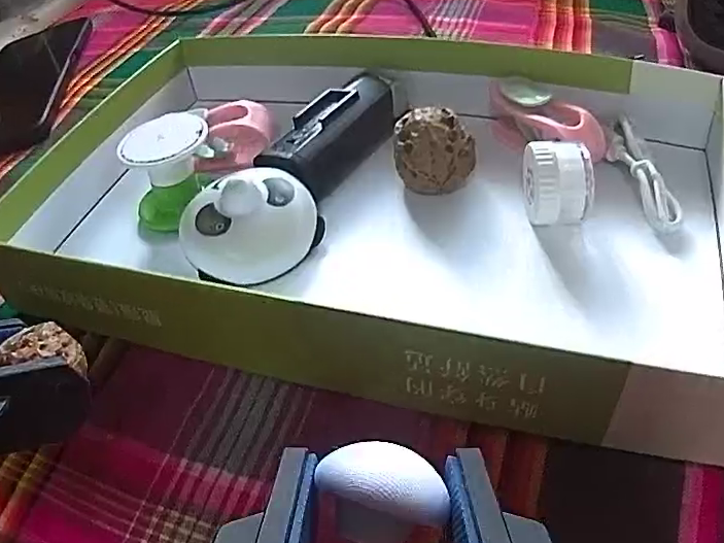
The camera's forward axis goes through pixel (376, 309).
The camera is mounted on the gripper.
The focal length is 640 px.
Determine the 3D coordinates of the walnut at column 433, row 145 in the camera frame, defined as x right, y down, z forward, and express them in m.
[0.019, -0.054, 0.204]
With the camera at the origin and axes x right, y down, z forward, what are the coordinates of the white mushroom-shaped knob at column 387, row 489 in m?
[0.002, 0.031, 0.106]
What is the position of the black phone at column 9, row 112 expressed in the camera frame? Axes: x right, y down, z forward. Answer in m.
[-0.209, -0.113, 0.308]
